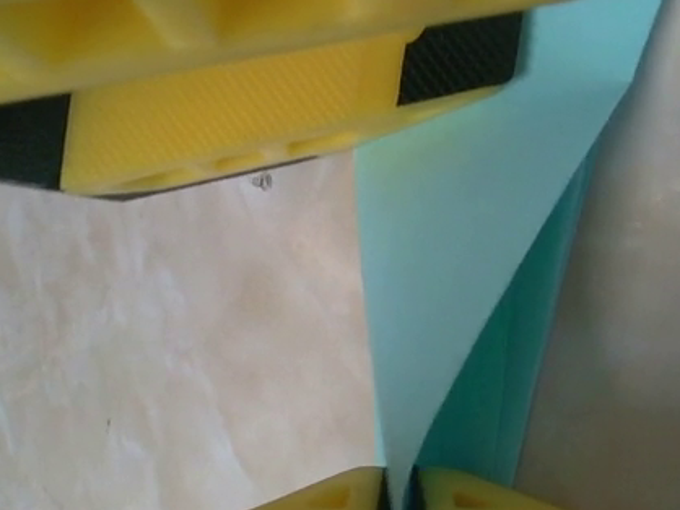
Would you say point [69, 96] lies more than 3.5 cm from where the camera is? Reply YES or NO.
YES
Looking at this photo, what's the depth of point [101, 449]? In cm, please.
Somewhere near 17.0 cm.
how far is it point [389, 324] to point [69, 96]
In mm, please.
Estimated: 52 mm.
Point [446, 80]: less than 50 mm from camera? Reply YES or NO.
NO
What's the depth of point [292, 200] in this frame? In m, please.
Roughly 0.120 m.
